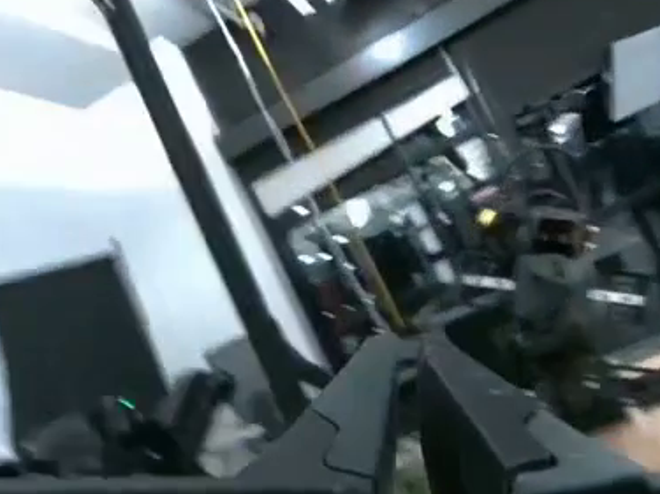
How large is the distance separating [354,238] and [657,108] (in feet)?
6.19

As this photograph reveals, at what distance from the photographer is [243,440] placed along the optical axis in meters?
2.20

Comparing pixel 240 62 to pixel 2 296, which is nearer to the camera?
pixel 2 296

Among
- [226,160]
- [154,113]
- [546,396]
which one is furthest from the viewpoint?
[226,160]

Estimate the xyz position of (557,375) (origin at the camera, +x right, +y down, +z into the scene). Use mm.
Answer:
(289, 163, 706)

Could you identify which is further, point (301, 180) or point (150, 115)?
point (301, 180)

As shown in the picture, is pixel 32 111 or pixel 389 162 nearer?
pixel 32 111

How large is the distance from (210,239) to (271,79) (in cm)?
304.2

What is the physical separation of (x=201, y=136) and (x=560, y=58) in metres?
2.18

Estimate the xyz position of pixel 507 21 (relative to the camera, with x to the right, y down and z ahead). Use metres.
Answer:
(1.007, -1.272, 3.199)

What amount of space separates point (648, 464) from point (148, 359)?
236.1 centimetres

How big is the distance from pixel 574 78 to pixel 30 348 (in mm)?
2984

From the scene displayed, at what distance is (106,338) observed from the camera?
2.49 meters

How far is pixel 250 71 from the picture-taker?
3.69m

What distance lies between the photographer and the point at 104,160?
3.17 meters

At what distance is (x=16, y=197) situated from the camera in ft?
8.71

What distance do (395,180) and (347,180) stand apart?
30.7cm

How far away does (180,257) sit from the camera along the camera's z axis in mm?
3294

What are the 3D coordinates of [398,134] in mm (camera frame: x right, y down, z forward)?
(422, -682, 3468)

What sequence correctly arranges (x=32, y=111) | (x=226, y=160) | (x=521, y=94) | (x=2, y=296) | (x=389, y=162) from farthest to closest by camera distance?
(x=226, y=160) → (x=389, y=162) → (x=521, y=94) → (x=32, y=111) → (x=2, y=296)

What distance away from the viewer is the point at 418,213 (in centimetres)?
349.6

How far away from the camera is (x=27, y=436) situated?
2051mm

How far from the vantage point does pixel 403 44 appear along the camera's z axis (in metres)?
3.38
